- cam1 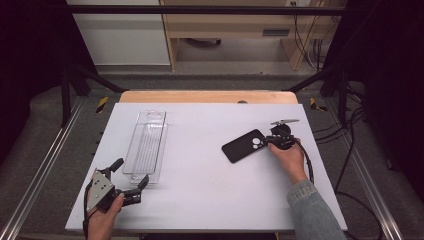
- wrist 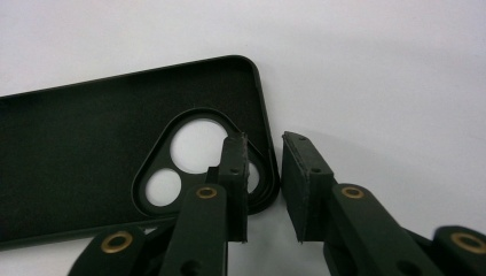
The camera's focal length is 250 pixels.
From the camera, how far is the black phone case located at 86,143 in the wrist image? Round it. 13 cm
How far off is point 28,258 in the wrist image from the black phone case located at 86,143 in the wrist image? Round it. 5 cm
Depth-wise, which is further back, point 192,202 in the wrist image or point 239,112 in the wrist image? Point 239,112 in the wrist image
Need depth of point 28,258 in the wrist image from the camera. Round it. 11 cm
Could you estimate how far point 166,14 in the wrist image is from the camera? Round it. 16 cm
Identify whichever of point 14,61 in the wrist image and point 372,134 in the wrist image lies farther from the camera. Point 14,61 in the wrist image
